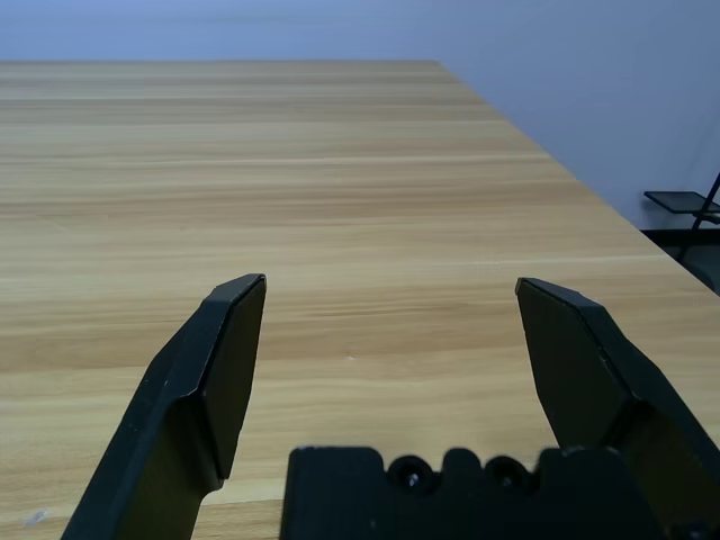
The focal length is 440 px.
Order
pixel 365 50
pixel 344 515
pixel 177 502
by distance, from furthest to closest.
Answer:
pixel 365 50 > pixel 177 502 > pixel 344 515

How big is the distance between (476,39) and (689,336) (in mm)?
787

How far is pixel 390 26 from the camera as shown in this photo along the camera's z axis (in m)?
0.838

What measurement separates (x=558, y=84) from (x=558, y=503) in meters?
1.089

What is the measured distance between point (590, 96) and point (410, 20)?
455 millimetres

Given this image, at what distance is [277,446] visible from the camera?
8.51 inches

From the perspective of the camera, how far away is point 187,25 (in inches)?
31.10

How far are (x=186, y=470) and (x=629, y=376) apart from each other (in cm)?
8.5

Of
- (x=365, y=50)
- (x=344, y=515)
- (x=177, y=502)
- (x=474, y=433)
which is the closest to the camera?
(x=344, y=515)

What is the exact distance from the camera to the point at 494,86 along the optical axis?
940 millimetres

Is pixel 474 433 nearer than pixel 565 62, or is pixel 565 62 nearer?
pixel 474 433

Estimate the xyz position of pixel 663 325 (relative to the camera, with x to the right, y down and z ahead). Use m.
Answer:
(0.203, 0.037, 0.288)

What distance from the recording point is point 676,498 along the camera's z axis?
7.2 centimetres

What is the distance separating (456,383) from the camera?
24.6 cm

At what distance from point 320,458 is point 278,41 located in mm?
893

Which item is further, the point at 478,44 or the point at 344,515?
the point at 478,44

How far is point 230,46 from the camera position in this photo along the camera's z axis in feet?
2.673

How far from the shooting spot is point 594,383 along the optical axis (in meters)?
0.090

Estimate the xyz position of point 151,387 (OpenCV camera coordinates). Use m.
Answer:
(-0.037, 0.022, 0.080)

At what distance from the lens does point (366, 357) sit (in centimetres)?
26.2

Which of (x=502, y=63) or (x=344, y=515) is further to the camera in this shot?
(x=502, y=63)

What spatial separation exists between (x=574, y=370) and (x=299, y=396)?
169mm

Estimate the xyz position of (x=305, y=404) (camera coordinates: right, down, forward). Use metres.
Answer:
(-0.026, 0.072, 0.236)
